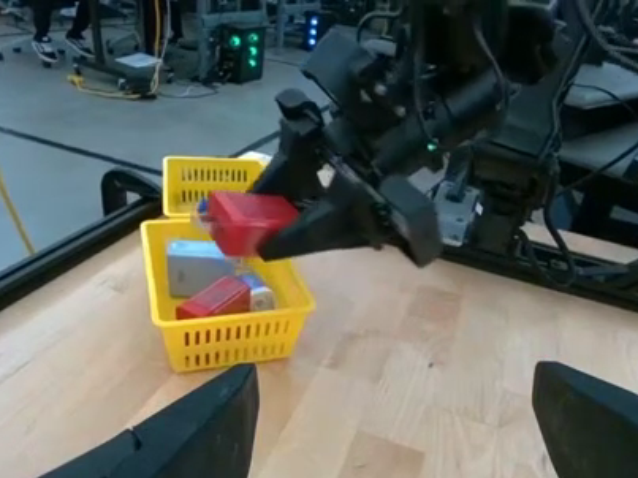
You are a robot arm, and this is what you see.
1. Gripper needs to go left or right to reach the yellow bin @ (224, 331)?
Left.
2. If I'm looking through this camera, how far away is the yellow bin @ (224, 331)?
35.6 cm.
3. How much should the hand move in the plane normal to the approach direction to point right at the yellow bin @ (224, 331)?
Left by 9.6 cm, down by 9.3 cm.
